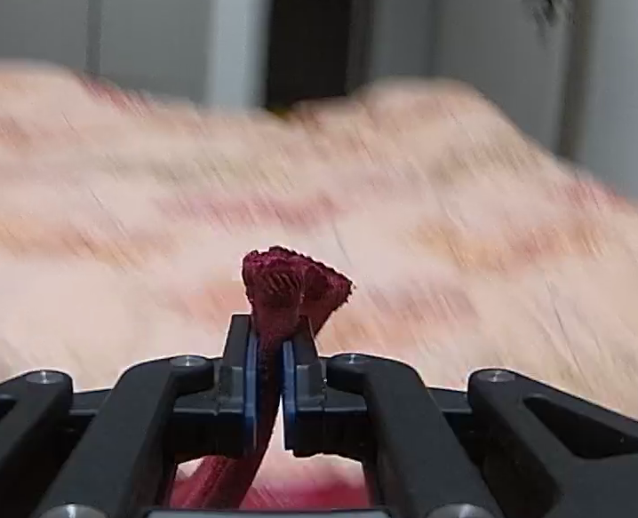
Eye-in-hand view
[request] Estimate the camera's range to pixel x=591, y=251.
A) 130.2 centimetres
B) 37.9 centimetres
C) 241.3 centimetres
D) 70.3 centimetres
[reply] D
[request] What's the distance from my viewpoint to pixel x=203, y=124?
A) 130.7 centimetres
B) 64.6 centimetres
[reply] A
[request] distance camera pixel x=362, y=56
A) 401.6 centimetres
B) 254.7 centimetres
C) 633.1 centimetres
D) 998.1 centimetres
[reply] A
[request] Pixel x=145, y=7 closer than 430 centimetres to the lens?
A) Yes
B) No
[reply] A
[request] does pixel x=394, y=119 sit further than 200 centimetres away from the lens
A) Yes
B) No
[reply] B
